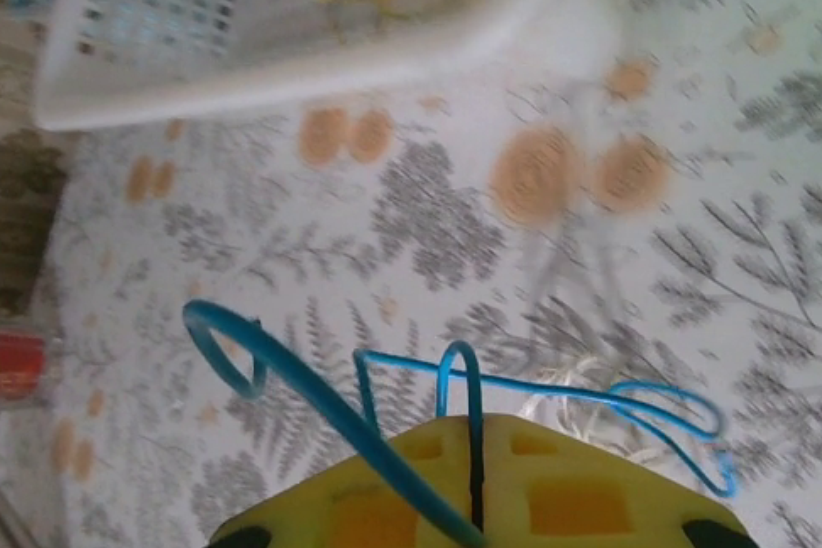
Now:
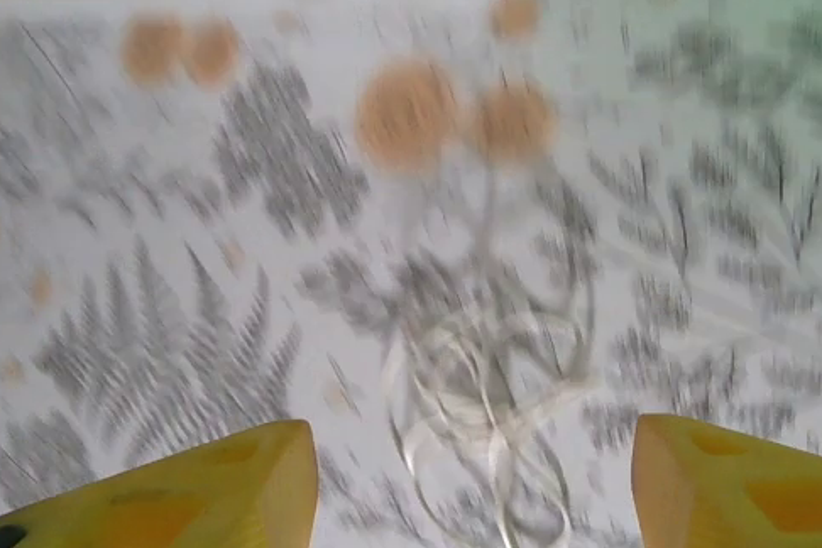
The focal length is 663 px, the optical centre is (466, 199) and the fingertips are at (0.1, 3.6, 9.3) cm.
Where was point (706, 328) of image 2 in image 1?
out of view
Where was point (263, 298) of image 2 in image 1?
[414, 347]
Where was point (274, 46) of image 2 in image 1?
[422, 127]
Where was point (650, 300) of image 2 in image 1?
[771, 337]
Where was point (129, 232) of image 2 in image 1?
[303, 292]
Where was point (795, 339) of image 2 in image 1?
out of view
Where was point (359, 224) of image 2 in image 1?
[495, 275]
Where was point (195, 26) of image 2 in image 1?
[358, 116]
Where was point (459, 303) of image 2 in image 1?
[587, 346]
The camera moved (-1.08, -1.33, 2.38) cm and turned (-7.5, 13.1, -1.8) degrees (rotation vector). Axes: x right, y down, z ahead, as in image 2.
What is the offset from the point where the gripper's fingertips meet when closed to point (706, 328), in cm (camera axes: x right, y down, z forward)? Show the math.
In image 1: out of view, so can't triangulate
Estimated depth: about 18.7 cm
Right of the camera = (x - centre x) * depth / focal length = (706 - 466) * 18.7 / 663 = 6.8 cm
Down from the camera = (y - centre y) * depth / focal length = (328 - 199) * 18.7 / 663 = 3.6 cm
From the fingertips = (right, down, depth) - fingertips = (6.8, 3.6, 18.7) - (0.1, 3.6, 9.3) = (6.7, 0.0, 9.4) cm
If I closed now, would that point be between the fingertips? no
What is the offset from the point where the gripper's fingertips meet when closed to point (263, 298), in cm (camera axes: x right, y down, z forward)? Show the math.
In image 1: (414, 347)
Lens distortion: small
Corrected for the turn = (414, 347) rotated by (7.5, -13.1, 1.8) degrees = (255, 258)
Shift in y = 258 - 298 = -40 px
Pixels from centre = 258 - 199 = 59 px
Depth = (focal length * move down - pixels from centre * move ahead) / shift = (663 * (-1.33) - 59 * 2.38) / (-40) = (-881.79 - 140.42) / (-40) = -1022.21 / (-40) = 25.6 cm
Right of the camera = (x - centre x) * depth / focal length = (263 - 466) * 25.6 / 663 = -7.8 cm
Down from the camera = (y - centre y) * depth / focal length = (298 - 199) * 25.6 / 663 = 3.8 cm
From the fingertips = (right, down, depth) - fingertips = (-7.8, 3.8, 25.6) - (0.1, 3.6, 9.3) = (-7.9, 0.2, 16.3) cm
If I closed now, would that point be between the fingertips? no
